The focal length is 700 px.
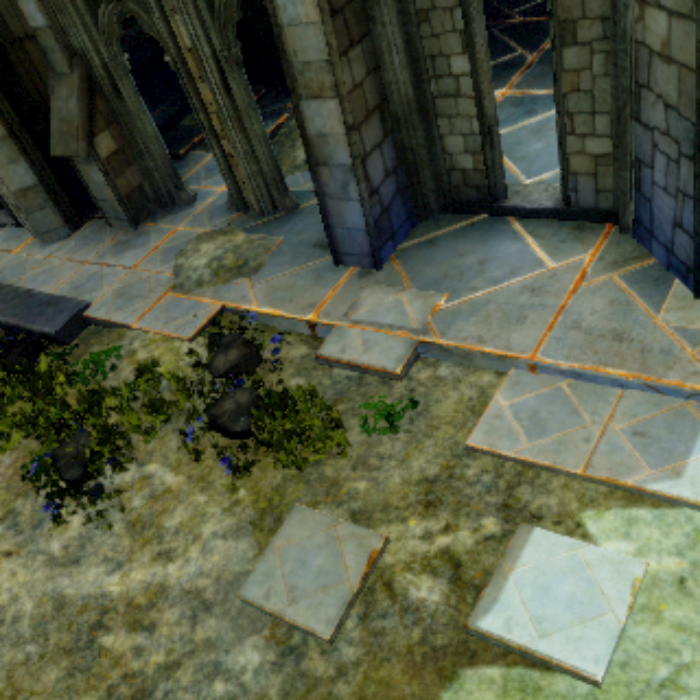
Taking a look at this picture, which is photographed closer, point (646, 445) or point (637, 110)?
point (646, 445)

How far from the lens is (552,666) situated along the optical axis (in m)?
4.65

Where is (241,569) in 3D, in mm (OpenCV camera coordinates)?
(-1002, 2053, 6248)

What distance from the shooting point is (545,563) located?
5186 millimetres

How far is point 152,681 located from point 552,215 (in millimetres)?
6552

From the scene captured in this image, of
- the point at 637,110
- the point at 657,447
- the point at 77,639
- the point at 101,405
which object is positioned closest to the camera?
the point at 657,447

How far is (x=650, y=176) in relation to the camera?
7.05 m

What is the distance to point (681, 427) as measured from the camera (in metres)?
5.85

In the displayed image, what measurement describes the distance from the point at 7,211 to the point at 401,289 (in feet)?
27.6

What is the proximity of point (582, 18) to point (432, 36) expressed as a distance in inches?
63.2

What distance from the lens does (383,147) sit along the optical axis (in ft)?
27.6

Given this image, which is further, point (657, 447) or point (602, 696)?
point (657, 447)

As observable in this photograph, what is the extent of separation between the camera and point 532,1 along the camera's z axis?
14041mm

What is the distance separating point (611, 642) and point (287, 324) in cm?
530

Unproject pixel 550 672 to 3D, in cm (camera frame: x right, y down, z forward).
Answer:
(142, 229, 467)

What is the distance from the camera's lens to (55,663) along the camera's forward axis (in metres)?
6.14

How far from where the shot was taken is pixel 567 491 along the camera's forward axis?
5.79 m

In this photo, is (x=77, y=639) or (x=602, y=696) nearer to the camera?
(x=602, y=696)

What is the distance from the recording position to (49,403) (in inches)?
335

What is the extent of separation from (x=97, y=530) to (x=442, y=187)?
18.8ft

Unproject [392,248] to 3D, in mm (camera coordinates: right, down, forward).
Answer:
(527, -1187, 8898)

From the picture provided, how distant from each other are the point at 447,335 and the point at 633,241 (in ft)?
7.46

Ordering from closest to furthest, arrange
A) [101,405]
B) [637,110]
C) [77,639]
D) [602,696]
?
[602,696] → [77,639] → [637,110] → [101,405]
